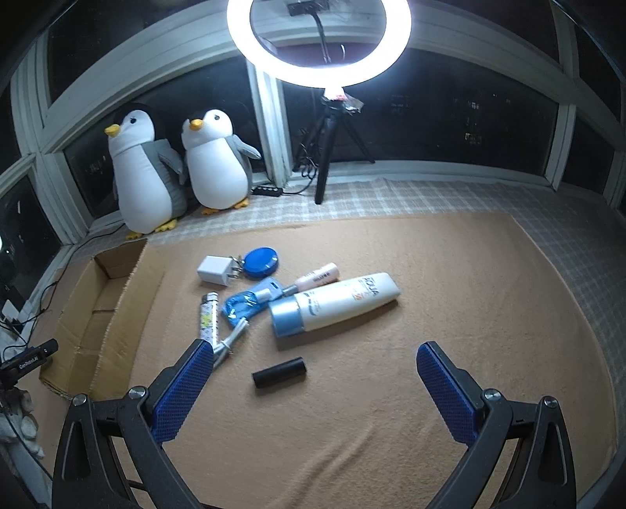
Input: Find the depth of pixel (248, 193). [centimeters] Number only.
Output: 46.6
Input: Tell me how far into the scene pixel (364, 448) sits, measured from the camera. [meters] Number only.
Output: 0.167
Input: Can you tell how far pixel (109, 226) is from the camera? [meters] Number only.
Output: 0.532
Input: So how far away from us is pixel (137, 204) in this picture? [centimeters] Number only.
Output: 38.9
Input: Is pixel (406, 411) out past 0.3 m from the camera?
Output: No.
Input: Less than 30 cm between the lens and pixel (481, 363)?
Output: Yes.
